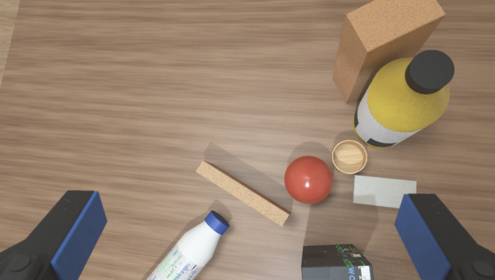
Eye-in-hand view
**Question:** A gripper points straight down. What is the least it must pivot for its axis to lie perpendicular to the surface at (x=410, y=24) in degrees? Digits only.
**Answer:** 0

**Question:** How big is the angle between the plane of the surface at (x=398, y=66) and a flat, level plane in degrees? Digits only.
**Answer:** 61

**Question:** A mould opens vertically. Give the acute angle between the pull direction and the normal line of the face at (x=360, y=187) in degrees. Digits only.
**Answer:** 0

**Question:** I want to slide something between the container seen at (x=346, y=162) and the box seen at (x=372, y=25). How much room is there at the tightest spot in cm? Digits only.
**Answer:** 5.1

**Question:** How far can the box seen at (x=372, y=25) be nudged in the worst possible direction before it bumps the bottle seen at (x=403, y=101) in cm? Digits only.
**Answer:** 0.7

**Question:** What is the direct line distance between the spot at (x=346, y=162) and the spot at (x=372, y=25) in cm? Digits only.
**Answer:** 18.4

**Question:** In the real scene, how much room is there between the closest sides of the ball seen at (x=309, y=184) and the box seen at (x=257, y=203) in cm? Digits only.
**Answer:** 1.7

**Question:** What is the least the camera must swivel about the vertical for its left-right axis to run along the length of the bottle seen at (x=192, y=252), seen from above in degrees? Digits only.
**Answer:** 49

